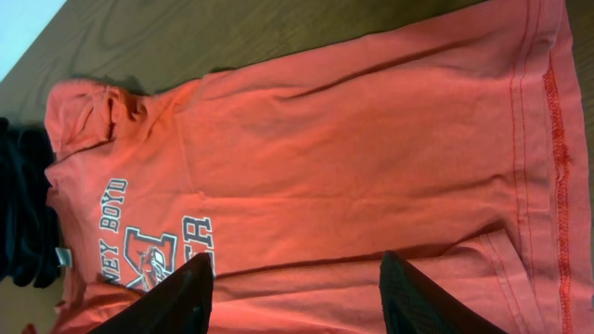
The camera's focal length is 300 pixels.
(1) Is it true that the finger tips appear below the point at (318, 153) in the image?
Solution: Yes.
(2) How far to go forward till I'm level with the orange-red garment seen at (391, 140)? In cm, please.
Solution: Around 17.6 cm to go.
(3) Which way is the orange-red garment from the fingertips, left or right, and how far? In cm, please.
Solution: Roughly 8.3 cm to the right for the orange-red garment.
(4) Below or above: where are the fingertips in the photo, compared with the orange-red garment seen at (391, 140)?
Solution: In the photo, the fingertips are below the orange-red garment seen at (391, 140).
